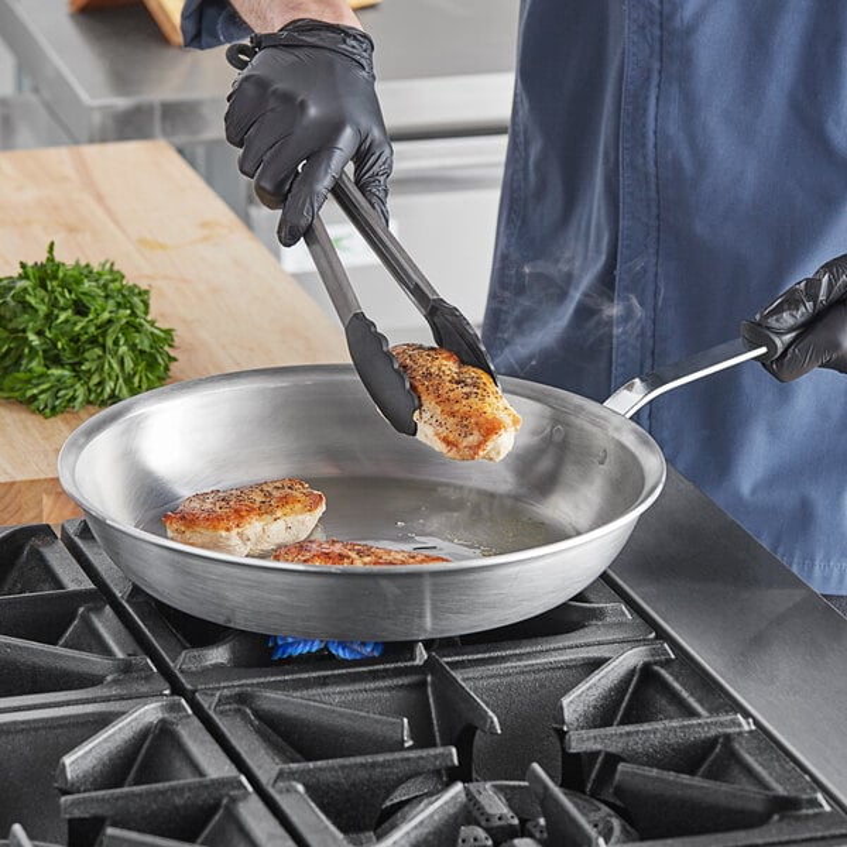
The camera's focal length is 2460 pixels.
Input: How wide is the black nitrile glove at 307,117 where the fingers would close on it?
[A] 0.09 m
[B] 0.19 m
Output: [A] 0.09 m
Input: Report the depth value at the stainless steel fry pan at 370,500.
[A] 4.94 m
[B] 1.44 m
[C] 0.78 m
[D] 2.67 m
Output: [B] 1.44 m
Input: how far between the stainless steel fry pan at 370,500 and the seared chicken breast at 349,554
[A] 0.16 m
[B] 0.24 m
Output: [A] 0.16 m
